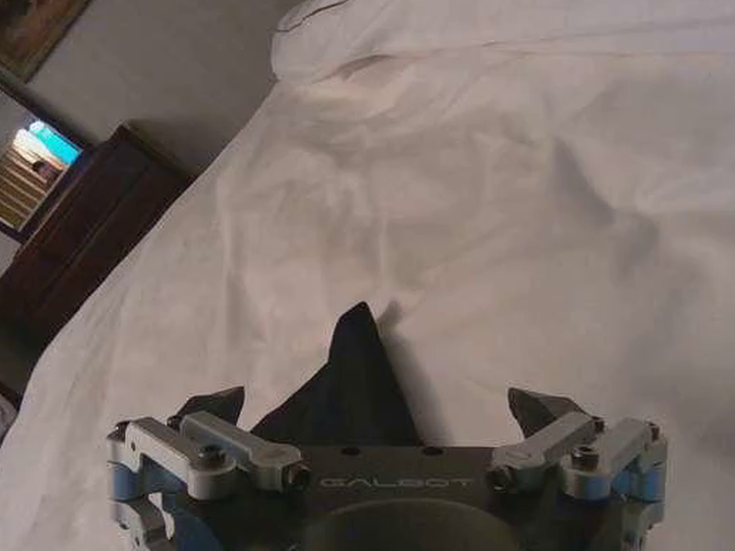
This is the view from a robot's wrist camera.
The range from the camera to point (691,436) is 197 mm.
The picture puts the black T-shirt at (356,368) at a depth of 331 mm.
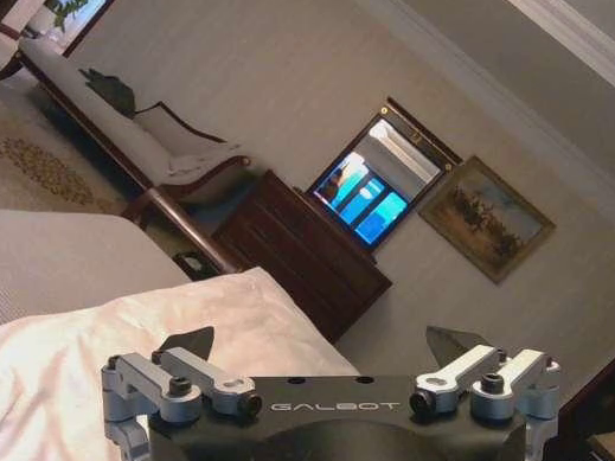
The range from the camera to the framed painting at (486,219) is 3522 mm.
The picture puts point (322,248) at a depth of 3173 mm.
